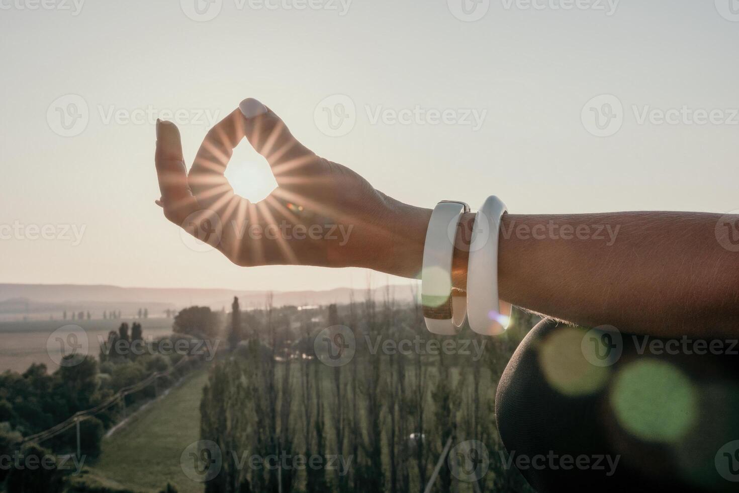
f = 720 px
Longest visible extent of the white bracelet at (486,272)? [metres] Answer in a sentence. The longest side of the white bracelet at (486,272) is approximately 0.080 metres.
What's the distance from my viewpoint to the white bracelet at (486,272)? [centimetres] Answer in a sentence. Measured from the camera, the white bracelet at (486,272) is 40.7 centimetres away.
